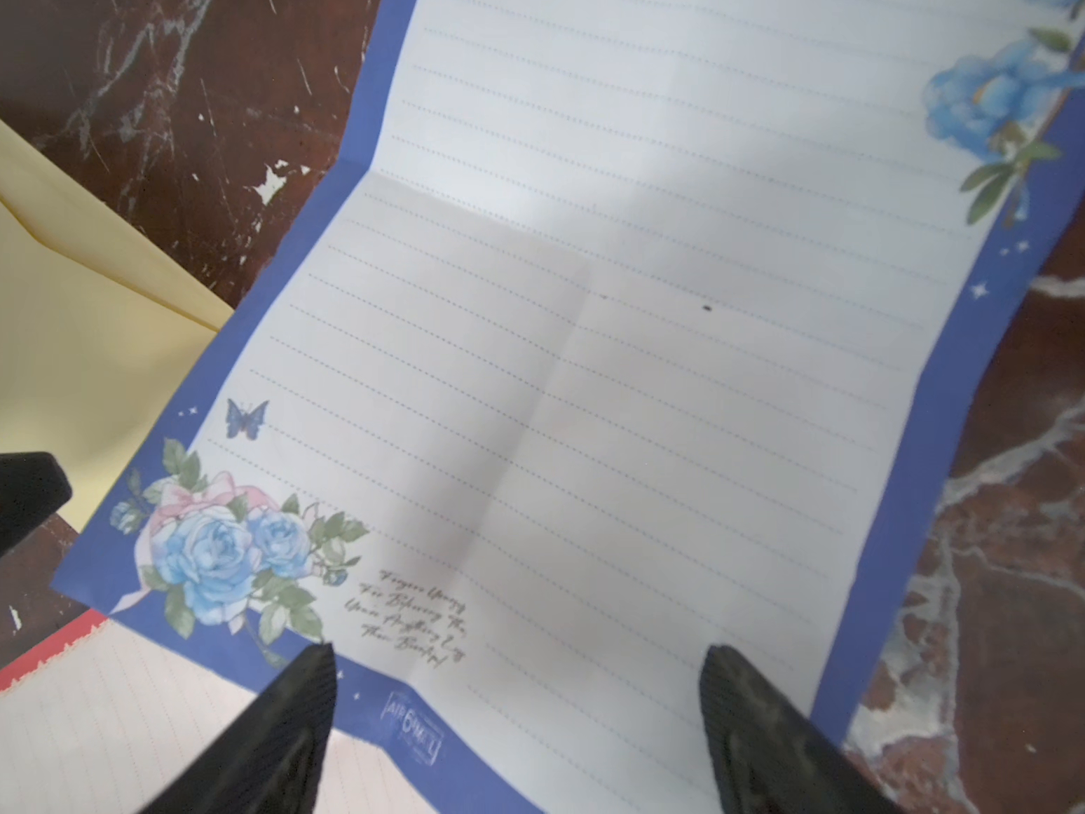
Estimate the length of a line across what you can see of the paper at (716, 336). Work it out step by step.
Physical size ≈ 17.8 cm
Opposite edges: (349, 132), (946, 465)
Size in the image = sqrt((946 - 349)^2 + (465 - 132)^2) = 684 px
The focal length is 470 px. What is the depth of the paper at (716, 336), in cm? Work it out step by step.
Depth = focal length * physical size / size in the image = 470 * 17.8 / 684 = 12.2 cm
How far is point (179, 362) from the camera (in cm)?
17.3
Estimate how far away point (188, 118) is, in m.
0.165
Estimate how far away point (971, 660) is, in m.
0.107
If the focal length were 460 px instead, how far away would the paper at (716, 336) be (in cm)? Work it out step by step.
Depth = focal length * physical size / size in the image = 460 * 17.8 / 684 = 12.0 cm
